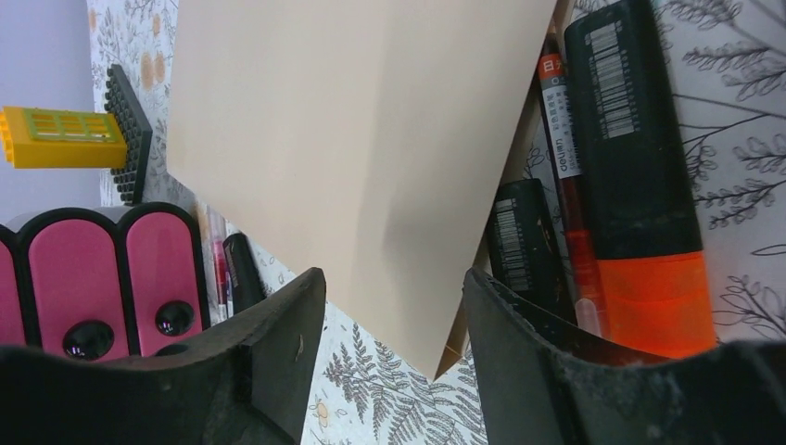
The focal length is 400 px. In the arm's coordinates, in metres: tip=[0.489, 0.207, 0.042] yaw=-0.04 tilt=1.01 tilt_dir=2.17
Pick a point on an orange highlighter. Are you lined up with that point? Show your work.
Orange highlighter: pixel (640, 185)
Spot straight below the gripper: (433, 266)
Offset right in the image ≈ 0.073 m
Offset up in the image ≈ 0.034 m
Image right, in the arm's axes = (cos(yaw), sin(yaw)) = (cos(-0.04), sin(-0.04)) = (0.999, -0.040)
Image up, in the arm's axes = (-sin(yaw), cos(yaw)) = (0.040, 0.999)
Move = offset right × image right + offset up × image up = 0.073 × (0.999, -0.040) + 0.034 × (0.040, 0.999) = (0.074, 0.031) m
Target = tip + move = (0.489, 0.207) + (0.074, 0.031) = (0.563, 0.238) m
Distance to move = √(0.074² + 0.031²) = 0.080 m
Lined up (within 0.02 m)? 0.080 ≥ 0.02, so no
